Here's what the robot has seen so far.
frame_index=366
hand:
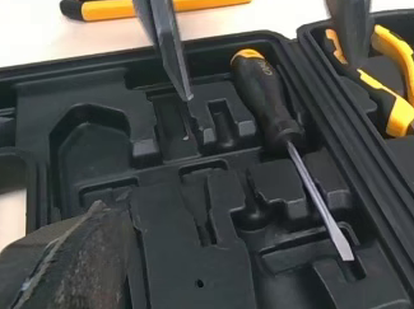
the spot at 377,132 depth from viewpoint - 243 mm
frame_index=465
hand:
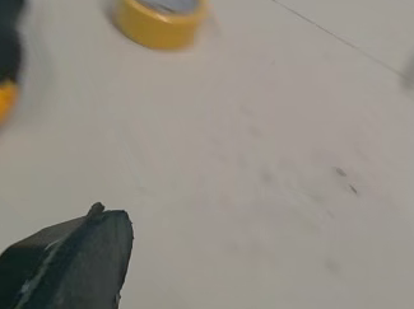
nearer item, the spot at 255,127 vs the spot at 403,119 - the spot at 255,127
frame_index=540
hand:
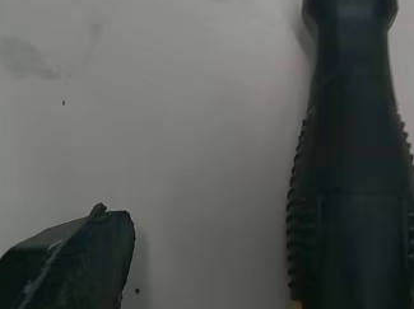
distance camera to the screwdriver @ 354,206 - 82 mm
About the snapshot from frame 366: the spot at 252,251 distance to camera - 217 mm
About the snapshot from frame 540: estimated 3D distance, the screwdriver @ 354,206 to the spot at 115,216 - 43 mm
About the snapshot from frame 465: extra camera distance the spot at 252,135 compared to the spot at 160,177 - 33 mm
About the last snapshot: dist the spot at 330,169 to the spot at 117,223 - 40 mm
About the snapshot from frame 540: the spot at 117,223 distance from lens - 95 mm
